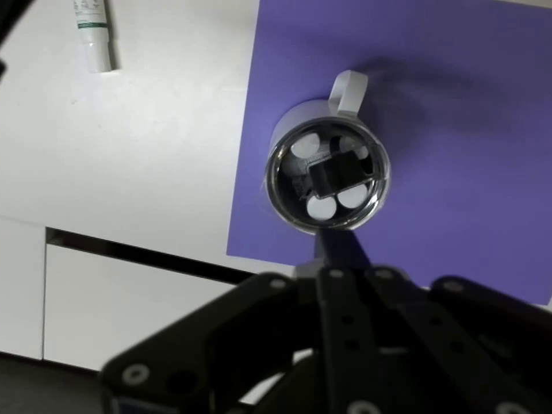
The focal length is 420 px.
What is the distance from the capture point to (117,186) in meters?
0.40

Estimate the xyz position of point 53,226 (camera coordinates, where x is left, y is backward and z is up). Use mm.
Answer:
(227, -423, -20)

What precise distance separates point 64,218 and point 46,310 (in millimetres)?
119

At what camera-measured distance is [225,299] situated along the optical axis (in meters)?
0.11

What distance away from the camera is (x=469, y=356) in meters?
0.09

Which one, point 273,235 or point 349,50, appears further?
point 273,235

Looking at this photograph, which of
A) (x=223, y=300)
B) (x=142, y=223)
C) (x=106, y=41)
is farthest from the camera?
(x=142, y=223)

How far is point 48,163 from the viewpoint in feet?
1.31

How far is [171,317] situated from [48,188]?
0.18 meters

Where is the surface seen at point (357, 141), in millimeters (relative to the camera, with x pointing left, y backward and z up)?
(-55, -288, 44)

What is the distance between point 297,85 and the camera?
0.36 metres

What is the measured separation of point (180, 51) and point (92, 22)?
0.07 meters

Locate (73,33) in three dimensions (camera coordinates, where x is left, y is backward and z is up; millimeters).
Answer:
(172, -354, 148)

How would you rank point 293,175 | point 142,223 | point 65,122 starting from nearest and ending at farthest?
point 293,175, point 65,122, point 142,223

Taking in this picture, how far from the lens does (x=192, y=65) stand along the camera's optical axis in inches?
14.23

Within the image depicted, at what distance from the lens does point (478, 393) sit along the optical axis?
2.95 inches

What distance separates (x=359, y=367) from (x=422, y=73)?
32.8cm

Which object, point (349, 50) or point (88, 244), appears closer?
point (349, 50)

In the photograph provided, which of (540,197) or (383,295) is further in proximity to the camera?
(540,197)

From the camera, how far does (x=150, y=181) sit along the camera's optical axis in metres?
0.40

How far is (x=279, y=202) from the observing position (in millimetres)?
298

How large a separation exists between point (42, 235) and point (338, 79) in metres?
0.33

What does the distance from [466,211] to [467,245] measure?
37mm
